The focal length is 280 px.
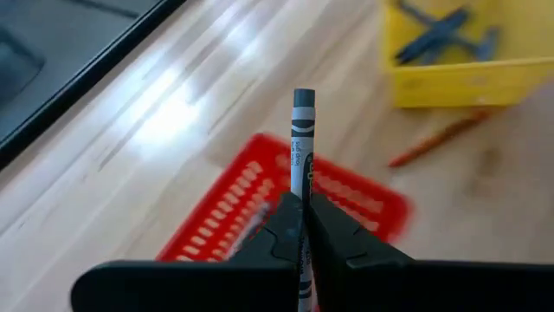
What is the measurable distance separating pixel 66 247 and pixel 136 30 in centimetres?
32.1

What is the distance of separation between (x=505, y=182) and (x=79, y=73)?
19.50 inches

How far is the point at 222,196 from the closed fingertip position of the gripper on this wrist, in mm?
95

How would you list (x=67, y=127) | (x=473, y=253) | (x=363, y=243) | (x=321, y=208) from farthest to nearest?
(x=67, y=127), (x=473, y=253), (x=321, y=208), (x=363, y=243)

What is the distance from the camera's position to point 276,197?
0.737 feet

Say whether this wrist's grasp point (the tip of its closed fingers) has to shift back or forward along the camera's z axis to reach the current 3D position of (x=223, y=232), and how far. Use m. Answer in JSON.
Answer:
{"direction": "forward", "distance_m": 0.092}

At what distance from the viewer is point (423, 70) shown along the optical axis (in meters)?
0.194

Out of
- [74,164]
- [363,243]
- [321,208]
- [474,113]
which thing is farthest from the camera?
[74,164]

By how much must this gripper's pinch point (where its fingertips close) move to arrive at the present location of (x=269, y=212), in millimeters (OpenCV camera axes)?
(-17, 23, 108)

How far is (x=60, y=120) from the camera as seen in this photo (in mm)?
372

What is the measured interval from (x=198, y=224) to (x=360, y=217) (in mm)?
104

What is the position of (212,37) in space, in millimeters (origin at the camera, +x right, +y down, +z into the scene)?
(-91, -165, 382)

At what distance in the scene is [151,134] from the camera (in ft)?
1.023

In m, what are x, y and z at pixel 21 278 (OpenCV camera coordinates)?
(-0.237, 0.110, 0.255)

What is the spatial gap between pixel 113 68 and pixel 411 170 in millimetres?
416

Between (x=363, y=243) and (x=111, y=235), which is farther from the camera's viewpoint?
(x=111, y=235)

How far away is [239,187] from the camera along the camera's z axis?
0.199m

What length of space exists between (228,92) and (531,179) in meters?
0.276

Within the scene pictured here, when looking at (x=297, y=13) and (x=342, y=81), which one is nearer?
(x=342, y=81)

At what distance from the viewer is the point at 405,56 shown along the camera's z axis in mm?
263

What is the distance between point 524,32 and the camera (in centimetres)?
22.0

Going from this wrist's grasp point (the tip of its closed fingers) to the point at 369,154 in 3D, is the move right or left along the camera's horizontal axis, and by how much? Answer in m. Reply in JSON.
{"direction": "right", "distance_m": 0.064}

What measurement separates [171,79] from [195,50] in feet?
0.178

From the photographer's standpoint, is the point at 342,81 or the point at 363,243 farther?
the point at 342,81

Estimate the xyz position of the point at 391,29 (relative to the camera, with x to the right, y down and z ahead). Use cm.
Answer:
(10.3, -11.8, 25.4)

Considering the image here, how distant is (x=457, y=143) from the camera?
0.710ft

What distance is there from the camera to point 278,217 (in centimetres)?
8.1
